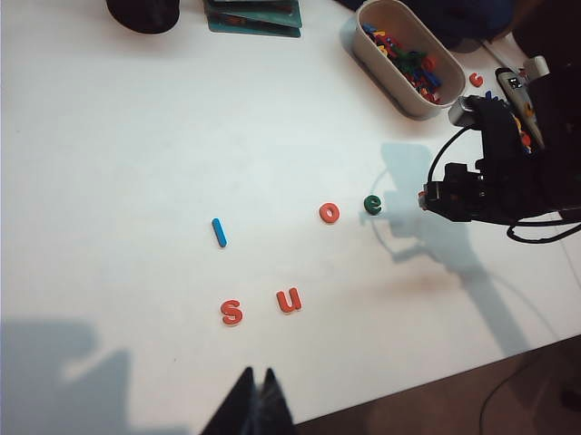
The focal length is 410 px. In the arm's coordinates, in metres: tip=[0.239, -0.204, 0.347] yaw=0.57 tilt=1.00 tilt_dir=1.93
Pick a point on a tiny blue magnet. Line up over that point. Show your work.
Tiny blue magnet: at (216, 224)
Where the gripper would land: (170, 411)
Offset right in the image ≈ 0.018 m
Offset up in the image ≈ 0.181 m
Image right, in the arm's axes = (cos(yaw), sin(yaw)) = (cos(0.57), sin(0.57)) = (0.842, 0.540)
Image up, in the arm's axes = (-sin(yaw), cos(yaw)) = (-0.540, 0.842)
Move = offset right × image right + offset up × image up = 0.018 × (0.842, 0.540) + 0.181 × (-0.540, 0.842) = (-0.083, 0.162) m
Goal = tip + move = (0.239, -0.204) + (-0.083, 0.162) = (0.156, -0.042) m
Length of the move = √((-0.083)² + 0.162²) = 0.182 m
Lined up before moving (within 0.02 m)? 0.182 ≥ 0.02, so no
